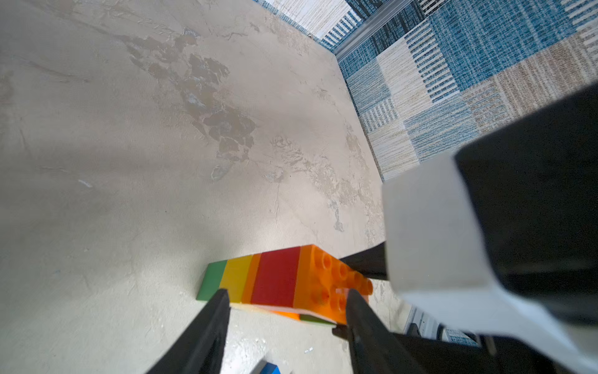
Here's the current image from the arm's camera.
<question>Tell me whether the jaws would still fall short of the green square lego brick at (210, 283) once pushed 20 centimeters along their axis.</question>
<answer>Nope</answer>
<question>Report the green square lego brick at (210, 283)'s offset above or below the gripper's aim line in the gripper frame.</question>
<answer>Down by 6.7 centimeters</answer>
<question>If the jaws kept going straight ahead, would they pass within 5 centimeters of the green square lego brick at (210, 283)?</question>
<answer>Nope</answer>
